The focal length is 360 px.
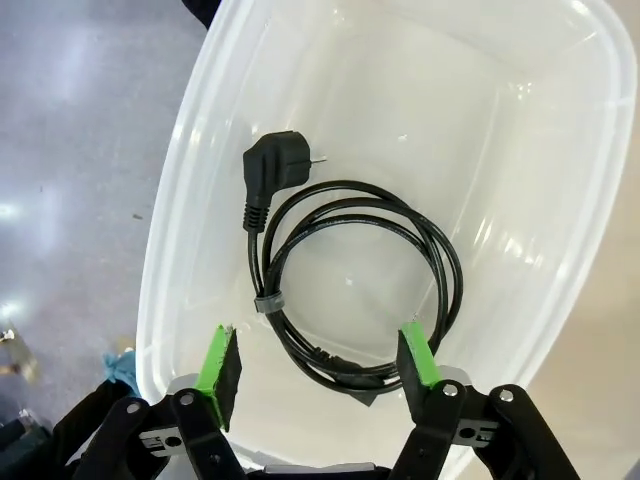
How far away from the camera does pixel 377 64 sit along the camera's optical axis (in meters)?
0.235

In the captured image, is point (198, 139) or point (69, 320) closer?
point (198, 139)

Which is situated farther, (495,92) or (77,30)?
(77,30)

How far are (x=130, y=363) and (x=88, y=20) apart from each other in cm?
151.6

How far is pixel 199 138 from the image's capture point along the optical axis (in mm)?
170

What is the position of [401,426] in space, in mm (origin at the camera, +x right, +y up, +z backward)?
(78, -171, -309)

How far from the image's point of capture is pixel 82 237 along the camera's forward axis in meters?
1.352

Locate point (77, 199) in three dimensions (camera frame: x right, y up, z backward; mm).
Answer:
(-1045, 202, -1316)

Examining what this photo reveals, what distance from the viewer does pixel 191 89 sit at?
156mm

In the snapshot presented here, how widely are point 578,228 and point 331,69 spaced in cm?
19.2

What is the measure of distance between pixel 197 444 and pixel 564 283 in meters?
0.175

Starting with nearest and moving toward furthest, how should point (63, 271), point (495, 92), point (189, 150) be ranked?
point (189, 150) → point (495, 92) → point (63, 271)

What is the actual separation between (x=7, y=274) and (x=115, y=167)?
1.116 m

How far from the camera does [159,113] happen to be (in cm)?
117.4

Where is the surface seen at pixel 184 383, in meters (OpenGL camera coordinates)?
(-0.044, -0.044, -0.106)

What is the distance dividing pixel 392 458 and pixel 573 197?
0.296m

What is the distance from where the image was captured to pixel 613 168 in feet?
0.441

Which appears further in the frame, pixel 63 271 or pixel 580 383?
pixel 63 271

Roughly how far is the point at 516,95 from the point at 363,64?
0.116 m

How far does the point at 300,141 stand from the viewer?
8.65 inches

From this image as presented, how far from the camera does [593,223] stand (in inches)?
5.66

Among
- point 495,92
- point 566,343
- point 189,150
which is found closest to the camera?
point 189,150

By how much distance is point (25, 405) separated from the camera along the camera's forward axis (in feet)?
5.819
